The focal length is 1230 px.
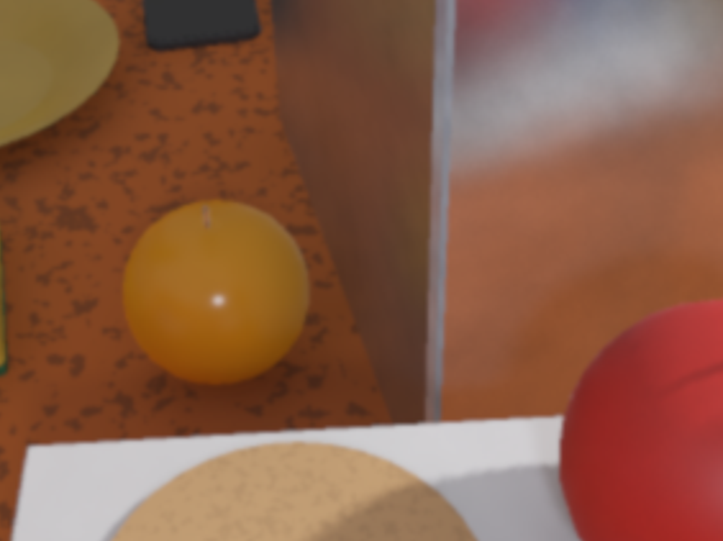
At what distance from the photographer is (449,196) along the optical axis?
385 millimetres

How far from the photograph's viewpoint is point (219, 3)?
2.595ft

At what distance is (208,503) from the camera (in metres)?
0.335

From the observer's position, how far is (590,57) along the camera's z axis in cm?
36.5

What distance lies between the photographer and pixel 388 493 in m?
0.338

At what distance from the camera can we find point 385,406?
54.1cm

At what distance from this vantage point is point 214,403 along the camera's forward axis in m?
0.543
